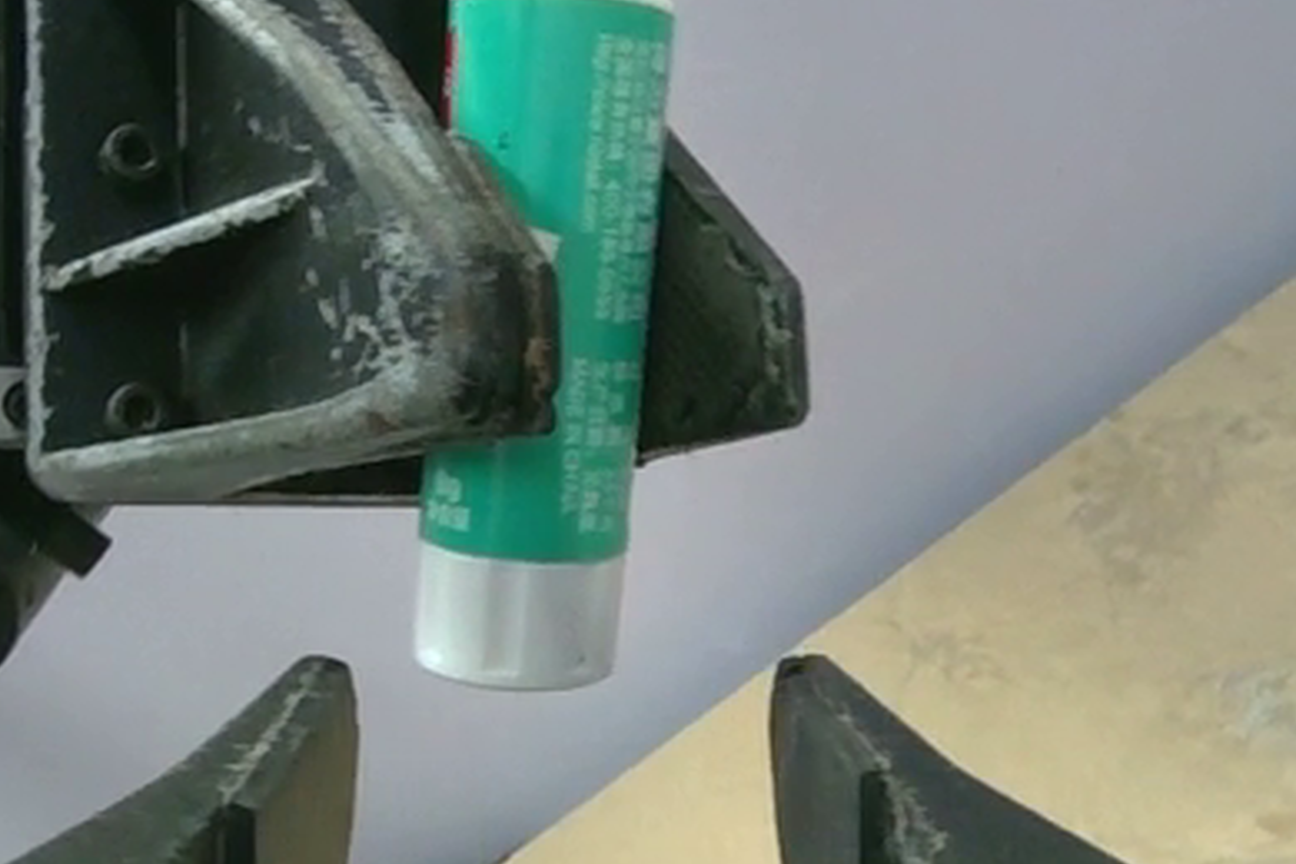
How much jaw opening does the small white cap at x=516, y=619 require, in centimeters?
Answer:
1.1 cm
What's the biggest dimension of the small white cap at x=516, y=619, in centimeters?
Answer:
1.8 cm
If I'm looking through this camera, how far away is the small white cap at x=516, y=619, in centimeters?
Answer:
12.3 cm
